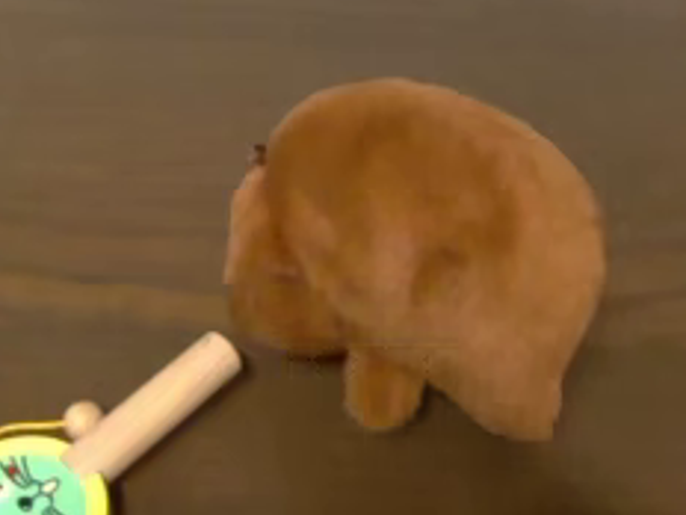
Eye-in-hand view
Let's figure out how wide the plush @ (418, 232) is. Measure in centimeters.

10.4cm

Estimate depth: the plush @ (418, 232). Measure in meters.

0.246m

